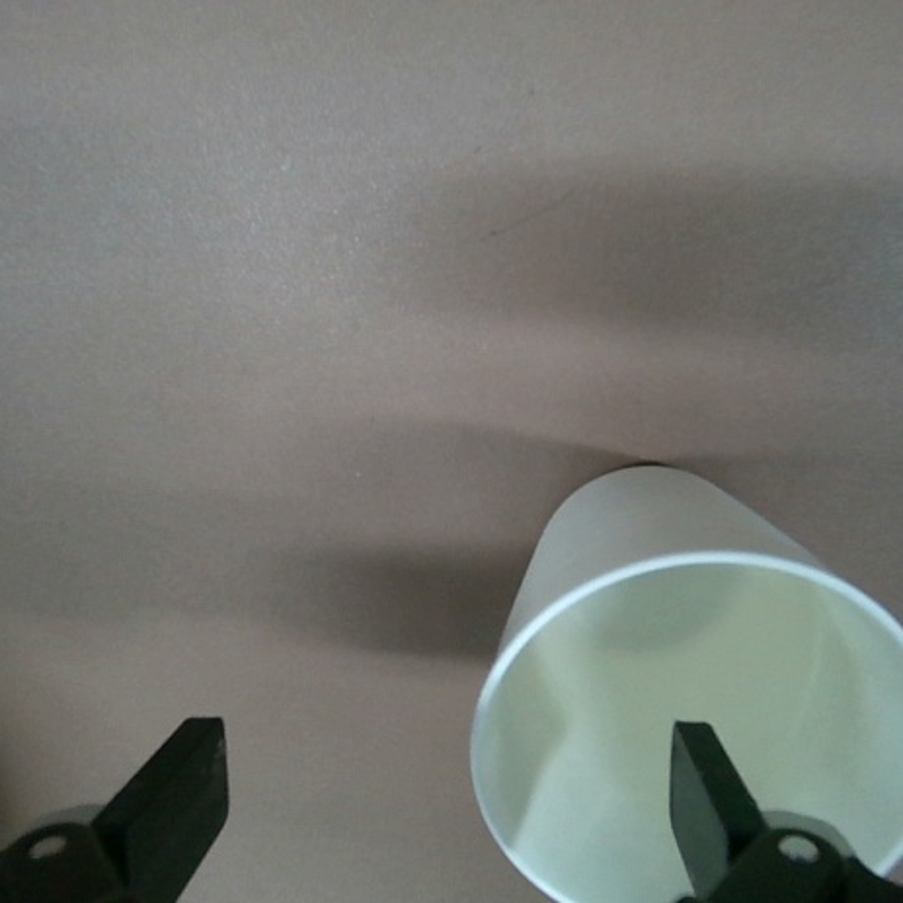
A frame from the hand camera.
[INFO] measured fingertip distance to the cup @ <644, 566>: 7.7 cm.
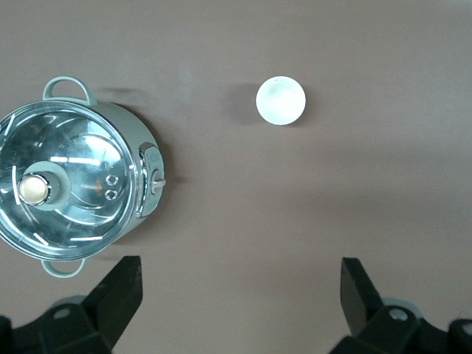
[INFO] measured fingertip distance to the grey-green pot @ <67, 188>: 40.6 cm.
